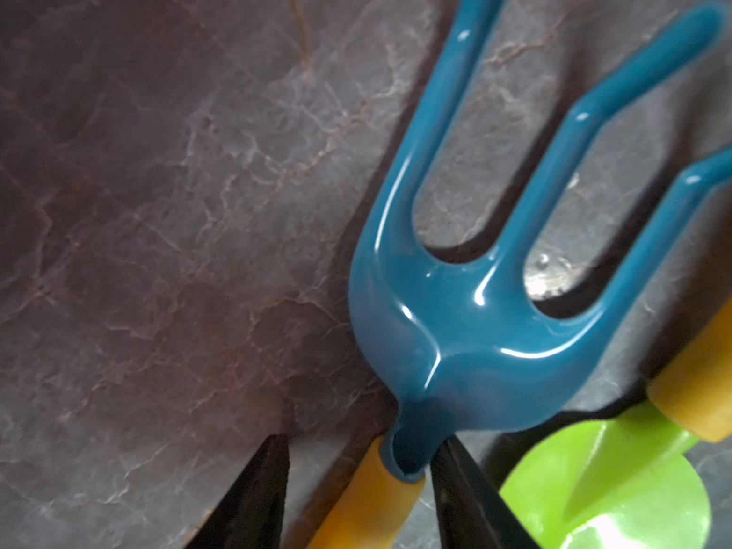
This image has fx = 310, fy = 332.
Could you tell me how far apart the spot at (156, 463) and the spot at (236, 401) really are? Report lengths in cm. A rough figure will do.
4 cm
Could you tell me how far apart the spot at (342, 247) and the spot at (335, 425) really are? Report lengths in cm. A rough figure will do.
5 cm
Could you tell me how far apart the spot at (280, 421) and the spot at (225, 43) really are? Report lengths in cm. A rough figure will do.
10 cm
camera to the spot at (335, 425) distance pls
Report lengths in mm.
100 mm
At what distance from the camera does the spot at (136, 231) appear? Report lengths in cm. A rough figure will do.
8 cm
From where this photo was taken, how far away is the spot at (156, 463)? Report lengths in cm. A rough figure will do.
10 cm
